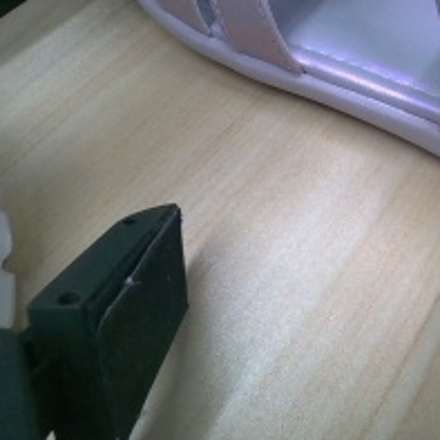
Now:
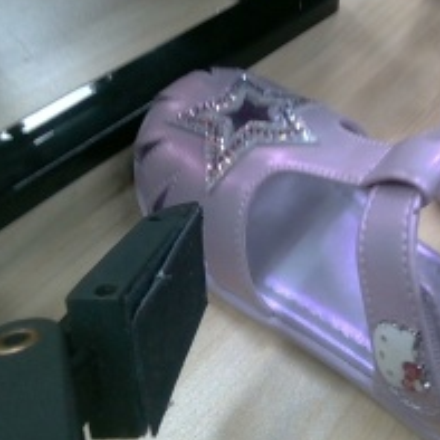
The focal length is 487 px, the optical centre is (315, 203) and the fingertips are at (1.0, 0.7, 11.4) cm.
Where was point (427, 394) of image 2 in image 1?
out of view
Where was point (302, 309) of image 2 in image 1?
[341, 62]
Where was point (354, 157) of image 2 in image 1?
out of view
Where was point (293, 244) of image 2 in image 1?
[320, 1]
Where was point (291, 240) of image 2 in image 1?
out of view
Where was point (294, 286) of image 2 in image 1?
[328, 41]
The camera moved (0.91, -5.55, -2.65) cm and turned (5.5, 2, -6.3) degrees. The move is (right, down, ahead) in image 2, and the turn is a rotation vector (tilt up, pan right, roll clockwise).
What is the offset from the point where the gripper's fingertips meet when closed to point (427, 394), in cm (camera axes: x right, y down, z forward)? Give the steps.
Same point in image 1: out of view, so can't triangulate
Estimated depth: about 10.7 cm
Right of the camera = (x - centre x) * depth / focal length = (427 - 315) * 10.7 / 487 = 2.5 cm
Down from the camera = (y - centre y) * depth / focal length = (394 - 203) * 10.7 / 487 = 4.2 cm
Offset = (right, down, depth) - fingertips = (2.5, 4.2, 10.7) - (1.0, 0.7, 11.4) = (1.5, 3.5, -0.7) cm
Between the fingers? no
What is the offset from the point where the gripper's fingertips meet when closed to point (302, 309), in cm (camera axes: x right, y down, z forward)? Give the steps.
Same point in image 1: (341, 62)
Lens distortion: small
Without the rotation = (341, 62) rotated by (-5.5, -2, 6.3) degrees = (336, 114)
Disparity in y = 114 - 309 = -195 px
Pixels from centre = 114 - 203 = -89 px
Depth = (focal length * move down - pixels from centre * move ahead) / disparity = (487 * (-5.55) - (-89) * (-2.65)) / (-195) = (-2702.85 - 235.85) / (-195) = -2938.7 / (-195) = 15.1 cm
Right of the camera = (x - centre x) * depth / focal length = (302 - 315) * 15.1 / 487 = -0.4 cm
Down from the camera = (y - centre y) * depth / focal length = (309 - 203) * 15.1 / 487 = 3.3 cm
Offset = (right, down, depth) - fingertips = (-0.4, 3.3, 15.1) - (1.0, 0.7, 11.4) = (-1.4, 2.6, 3.7) cm
Between the fingers? no
